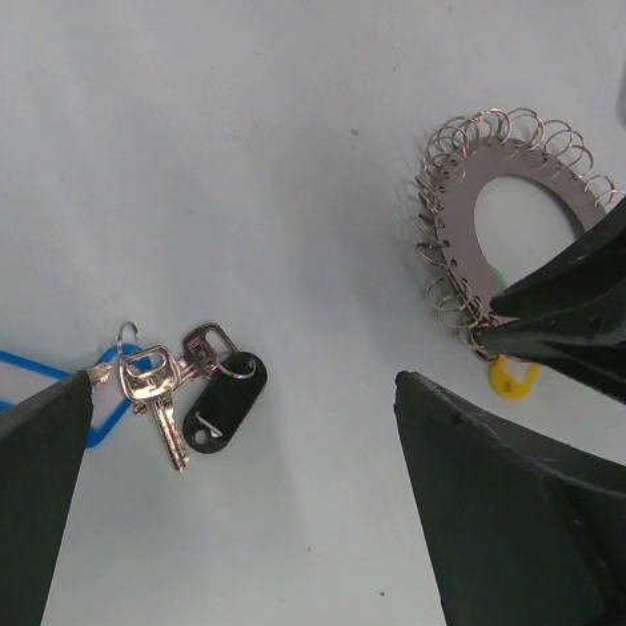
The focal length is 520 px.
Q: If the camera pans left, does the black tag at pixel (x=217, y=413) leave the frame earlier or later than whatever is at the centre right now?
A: Later
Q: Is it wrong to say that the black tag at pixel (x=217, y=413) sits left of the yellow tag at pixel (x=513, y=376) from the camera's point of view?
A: No
